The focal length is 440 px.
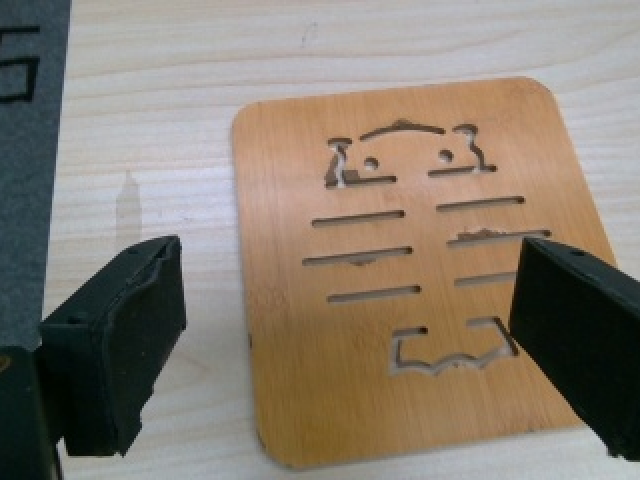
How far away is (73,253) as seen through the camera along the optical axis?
0.537ft

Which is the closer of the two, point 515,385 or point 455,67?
point 515,385

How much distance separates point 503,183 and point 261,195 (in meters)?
0.10

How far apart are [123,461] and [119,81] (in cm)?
15.5

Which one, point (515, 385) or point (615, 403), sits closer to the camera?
point (615, 403)

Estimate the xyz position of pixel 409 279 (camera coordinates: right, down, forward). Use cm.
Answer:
(3.4, 1.5, 16.5)

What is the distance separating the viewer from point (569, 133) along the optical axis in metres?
0.19

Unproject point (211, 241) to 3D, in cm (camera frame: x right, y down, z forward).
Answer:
(-4.2, 0.0, 16.7)

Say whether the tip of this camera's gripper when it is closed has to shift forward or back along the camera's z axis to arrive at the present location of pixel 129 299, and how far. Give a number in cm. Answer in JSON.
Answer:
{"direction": "back", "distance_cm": 4.3}

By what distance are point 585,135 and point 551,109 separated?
1.8 centimetres

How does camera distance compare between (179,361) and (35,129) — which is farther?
(35,129)

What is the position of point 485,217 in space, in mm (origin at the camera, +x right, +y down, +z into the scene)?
(66, -9, 175)

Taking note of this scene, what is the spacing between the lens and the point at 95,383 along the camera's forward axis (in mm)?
64

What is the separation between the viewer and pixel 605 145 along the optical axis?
189 millimetres

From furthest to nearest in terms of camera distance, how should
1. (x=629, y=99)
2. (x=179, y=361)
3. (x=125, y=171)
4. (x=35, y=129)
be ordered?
(x=35, y=129) → (x=629, y=99) → (x=125, y=171) → (x=179, y=361)

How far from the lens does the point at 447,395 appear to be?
152 millimetres

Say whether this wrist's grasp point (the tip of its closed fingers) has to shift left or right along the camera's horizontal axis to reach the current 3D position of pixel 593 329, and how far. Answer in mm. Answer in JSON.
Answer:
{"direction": "right", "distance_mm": 40}

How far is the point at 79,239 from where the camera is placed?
0.17 m

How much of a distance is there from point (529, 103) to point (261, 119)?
0.12 metres

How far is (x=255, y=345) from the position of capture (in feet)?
0.51

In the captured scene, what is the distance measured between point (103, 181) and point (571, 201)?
191mm

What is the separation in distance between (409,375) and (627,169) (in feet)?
0.42

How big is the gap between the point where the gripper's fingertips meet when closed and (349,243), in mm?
56

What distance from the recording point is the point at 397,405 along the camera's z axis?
5.92 inches

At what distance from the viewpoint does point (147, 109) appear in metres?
0.19

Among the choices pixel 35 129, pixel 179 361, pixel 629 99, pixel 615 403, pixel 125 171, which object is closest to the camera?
pixel 615 403

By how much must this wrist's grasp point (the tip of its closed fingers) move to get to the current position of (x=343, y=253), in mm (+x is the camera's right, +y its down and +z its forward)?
(2, -3, 54)
